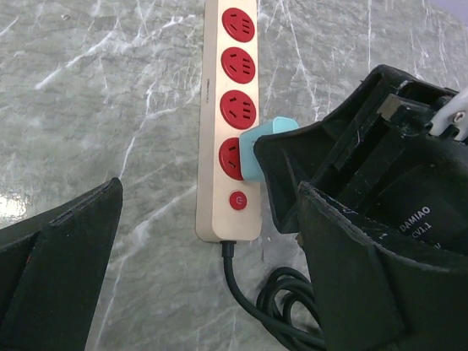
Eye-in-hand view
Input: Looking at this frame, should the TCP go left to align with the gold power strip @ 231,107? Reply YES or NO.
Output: NO.
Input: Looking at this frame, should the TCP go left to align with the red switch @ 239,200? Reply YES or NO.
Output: NO.
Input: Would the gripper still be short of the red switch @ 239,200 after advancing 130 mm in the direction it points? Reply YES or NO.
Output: NO.
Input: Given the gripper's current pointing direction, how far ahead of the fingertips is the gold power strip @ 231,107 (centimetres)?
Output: Around 13 cm.
